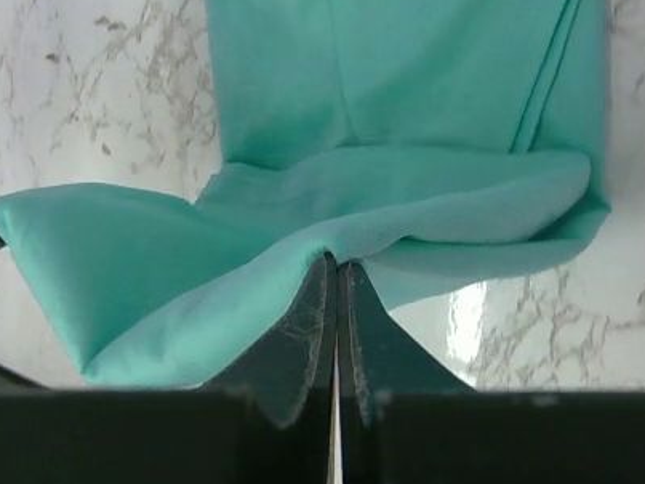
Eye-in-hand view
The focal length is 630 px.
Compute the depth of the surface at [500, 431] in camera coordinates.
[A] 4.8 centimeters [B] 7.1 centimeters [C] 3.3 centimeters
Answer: C
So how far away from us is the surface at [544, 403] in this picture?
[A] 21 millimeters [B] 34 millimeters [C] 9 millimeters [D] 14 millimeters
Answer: B
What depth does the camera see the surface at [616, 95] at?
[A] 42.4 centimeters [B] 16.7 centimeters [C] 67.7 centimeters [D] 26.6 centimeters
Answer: D
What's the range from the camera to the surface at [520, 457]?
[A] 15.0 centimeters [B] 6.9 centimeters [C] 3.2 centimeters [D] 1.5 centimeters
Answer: C
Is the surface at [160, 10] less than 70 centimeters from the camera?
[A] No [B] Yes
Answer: B
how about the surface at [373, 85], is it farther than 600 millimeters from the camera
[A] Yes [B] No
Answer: B
